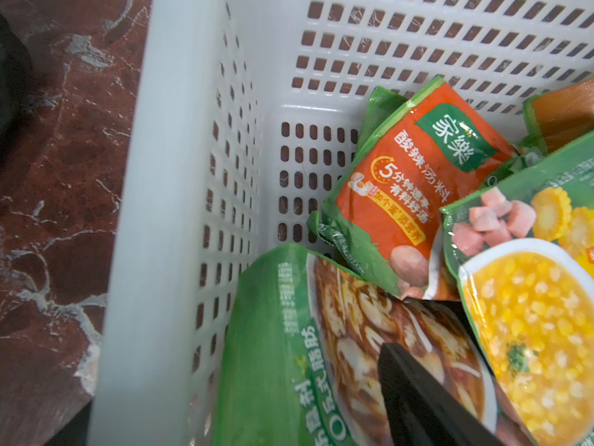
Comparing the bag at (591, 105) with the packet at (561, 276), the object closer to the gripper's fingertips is the packet.
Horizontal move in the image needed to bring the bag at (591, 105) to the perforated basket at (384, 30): left.
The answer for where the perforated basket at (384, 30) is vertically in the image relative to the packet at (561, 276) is up.
